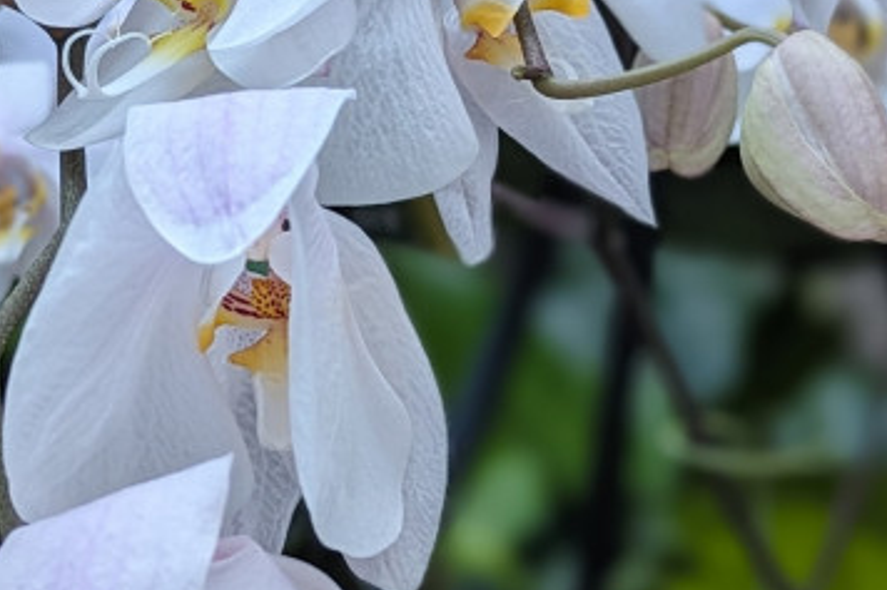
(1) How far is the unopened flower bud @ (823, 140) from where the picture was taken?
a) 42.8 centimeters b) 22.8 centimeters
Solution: a
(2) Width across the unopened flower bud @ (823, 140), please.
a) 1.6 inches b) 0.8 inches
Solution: b
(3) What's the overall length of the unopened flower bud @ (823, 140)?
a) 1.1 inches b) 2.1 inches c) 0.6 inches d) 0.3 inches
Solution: a
